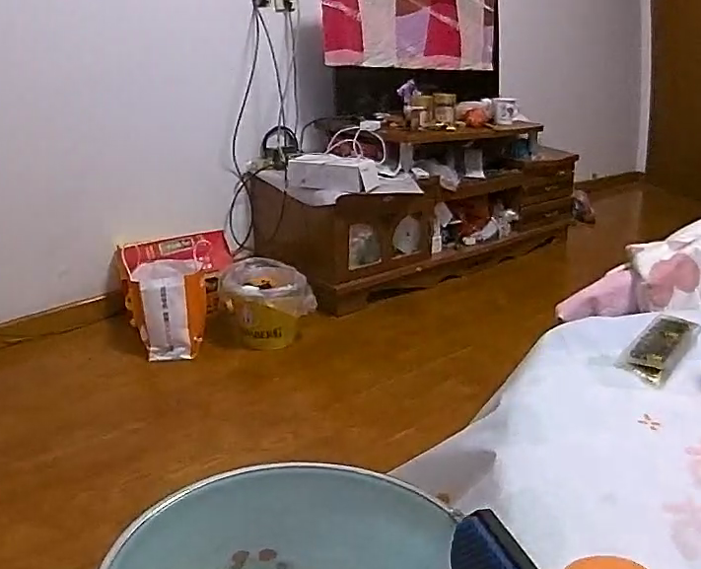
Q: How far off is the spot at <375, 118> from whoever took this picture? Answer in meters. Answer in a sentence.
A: It's 2.14 metres away.
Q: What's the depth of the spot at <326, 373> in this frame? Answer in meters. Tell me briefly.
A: About 1.67 metres.
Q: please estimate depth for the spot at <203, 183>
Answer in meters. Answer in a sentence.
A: It's about 2.05 metres away.
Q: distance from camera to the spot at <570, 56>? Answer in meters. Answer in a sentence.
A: The depth is 3.22 metres.
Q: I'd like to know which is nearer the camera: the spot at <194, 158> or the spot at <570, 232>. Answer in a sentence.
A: The spot at <194, 158> sits closer.
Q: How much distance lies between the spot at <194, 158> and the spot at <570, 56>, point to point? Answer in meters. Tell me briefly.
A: 2.38 metres or so.
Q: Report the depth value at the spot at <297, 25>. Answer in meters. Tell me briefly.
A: 2.09 metres.
